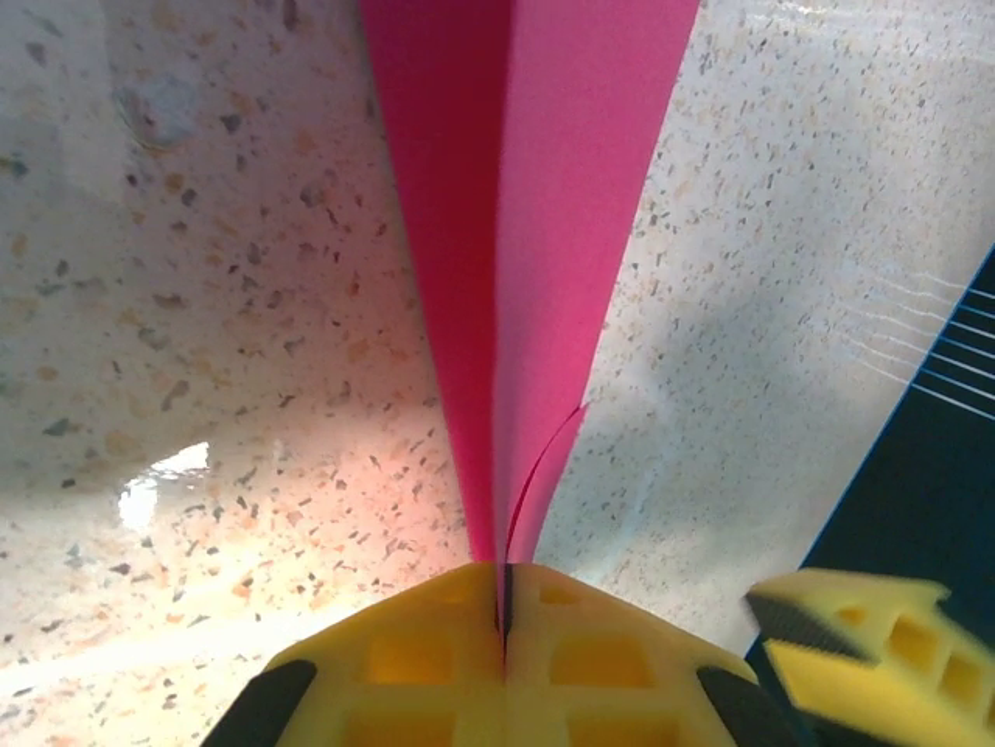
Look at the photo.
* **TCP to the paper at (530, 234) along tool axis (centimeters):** 4.0
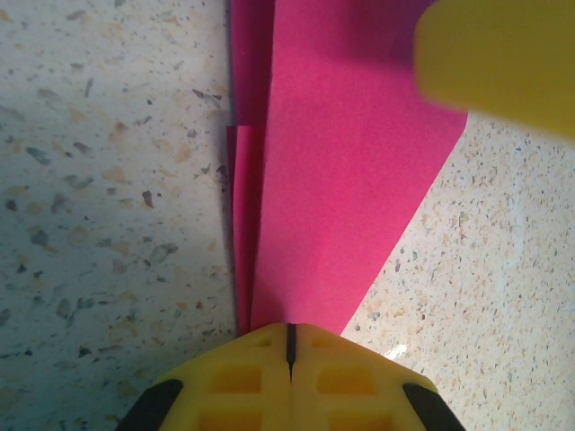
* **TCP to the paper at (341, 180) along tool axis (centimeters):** 2.7
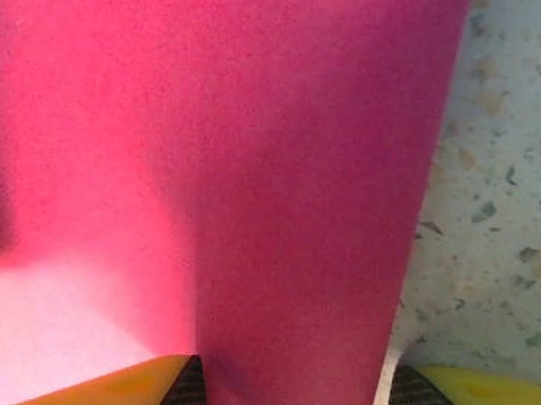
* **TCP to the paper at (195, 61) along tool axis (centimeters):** 1.0
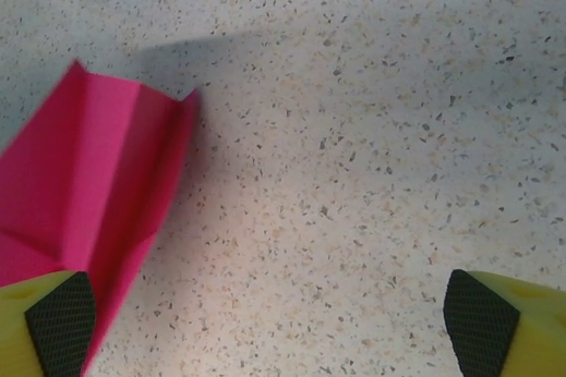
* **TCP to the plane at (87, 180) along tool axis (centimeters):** 10.2
